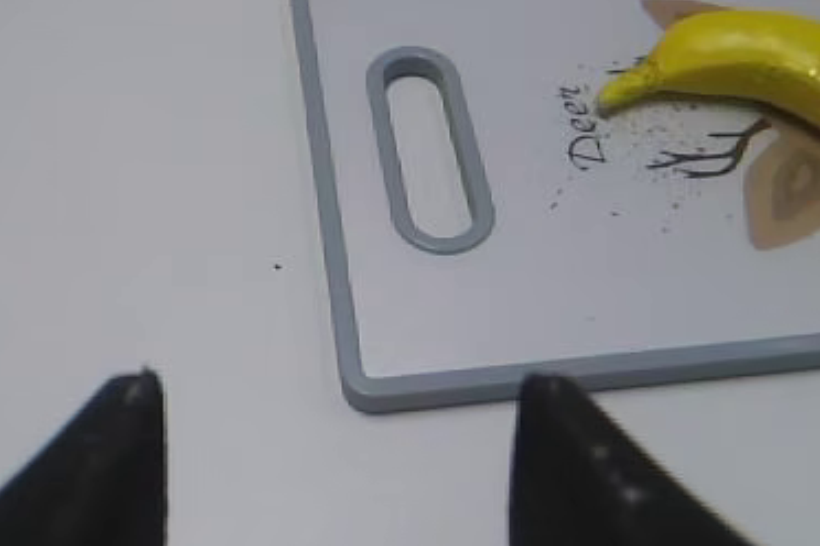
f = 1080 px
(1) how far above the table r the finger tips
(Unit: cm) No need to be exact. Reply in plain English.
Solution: I'd estimate 23cm.
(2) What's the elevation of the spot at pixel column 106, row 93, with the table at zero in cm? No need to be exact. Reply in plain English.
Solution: Its height is 0cm.
